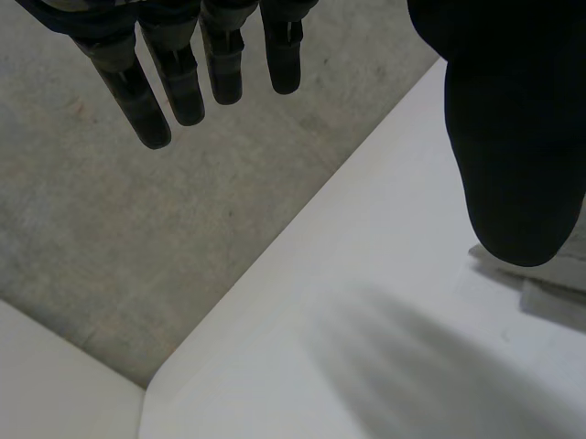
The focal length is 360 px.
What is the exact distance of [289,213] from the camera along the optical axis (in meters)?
0.72

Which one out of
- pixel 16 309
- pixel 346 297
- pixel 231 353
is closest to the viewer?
pixel 346 297

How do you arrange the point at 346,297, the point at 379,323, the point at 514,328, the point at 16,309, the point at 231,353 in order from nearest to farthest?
1. the point at 514,328
2. the point at 379,323
3. the point at 346,297
4. the point at 231,353
5. the point at 16,309

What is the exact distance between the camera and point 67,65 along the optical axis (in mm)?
577

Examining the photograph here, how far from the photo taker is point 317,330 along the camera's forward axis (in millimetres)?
380

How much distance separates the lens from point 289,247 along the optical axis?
621 mm

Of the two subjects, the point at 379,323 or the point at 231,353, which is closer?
the point at 379,323

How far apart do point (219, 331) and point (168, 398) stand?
0.12 metres

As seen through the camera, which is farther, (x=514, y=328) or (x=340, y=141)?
(x=340, y=141)

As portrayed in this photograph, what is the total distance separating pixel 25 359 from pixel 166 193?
331 mm

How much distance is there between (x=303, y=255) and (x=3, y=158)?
1.650 feet

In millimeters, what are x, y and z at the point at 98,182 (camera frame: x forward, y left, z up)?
(615, 336, 69)

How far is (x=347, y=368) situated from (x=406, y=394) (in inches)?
2.71

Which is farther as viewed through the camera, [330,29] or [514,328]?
[330,29]

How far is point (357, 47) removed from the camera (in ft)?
2.35

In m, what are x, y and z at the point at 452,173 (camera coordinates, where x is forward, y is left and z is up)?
(0.402, -0.178, 0.055)

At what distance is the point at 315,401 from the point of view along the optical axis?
0.31 metres

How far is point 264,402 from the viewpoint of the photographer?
36.2cm

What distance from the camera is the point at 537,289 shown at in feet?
0.77

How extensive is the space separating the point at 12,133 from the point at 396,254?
2.014 feet

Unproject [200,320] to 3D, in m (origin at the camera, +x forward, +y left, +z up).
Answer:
(0.699, 0.183, -0.191)

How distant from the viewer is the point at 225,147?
66.9 centimetres

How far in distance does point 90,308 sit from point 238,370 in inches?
13.91
